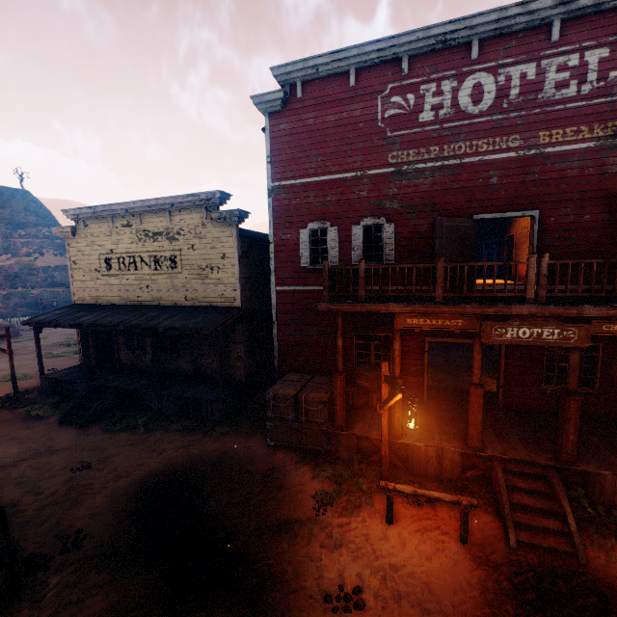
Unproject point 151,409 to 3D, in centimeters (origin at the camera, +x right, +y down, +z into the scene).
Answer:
(-648, 417, 1276)

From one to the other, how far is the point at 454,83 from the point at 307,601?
534 inches

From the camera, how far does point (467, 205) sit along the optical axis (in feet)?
32.3

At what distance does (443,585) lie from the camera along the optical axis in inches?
221

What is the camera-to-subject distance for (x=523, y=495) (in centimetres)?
711

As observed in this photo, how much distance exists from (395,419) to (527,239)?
10.3 metres

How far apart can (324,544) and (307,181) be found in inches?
428

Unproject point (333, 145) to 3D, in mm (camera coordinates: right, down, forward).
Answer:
(875, -5814, 10977)

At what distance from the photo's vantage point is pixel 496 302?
7133mm

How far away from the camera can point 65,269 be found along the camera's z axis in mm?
43281

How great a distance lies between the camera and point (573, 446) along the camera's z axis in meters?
7.35

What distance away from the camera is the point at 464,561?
238 inches

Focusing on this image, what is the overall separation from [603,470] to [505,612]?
13.8 ft

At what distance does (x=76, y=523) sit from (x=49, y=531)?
0.51m

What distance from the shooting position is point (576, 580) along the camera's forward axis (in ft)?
18.5

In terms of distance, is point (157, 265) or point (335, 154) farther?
point (157, 265)

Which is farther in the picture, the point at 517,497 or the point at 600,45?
the point at 600,45

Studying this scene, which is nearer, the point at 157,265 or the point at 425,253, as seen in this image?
the point at 425,253

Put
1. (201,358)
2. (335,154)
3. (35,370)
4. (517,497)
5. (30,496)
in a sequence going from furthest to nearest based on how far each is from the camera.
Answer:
(35,370), (201,358), (335,154), (30,496), (517,497)

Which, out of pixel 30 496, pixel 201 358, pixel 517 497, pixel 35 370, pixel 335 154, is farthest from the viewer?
pixel 35 370

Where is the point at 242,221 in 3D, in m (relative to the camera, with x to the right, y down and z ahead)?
(-2.68, -3.54, 12.52)

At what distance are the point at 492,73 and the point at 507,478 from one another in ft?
36.9

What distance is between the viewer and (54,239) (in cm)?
5175
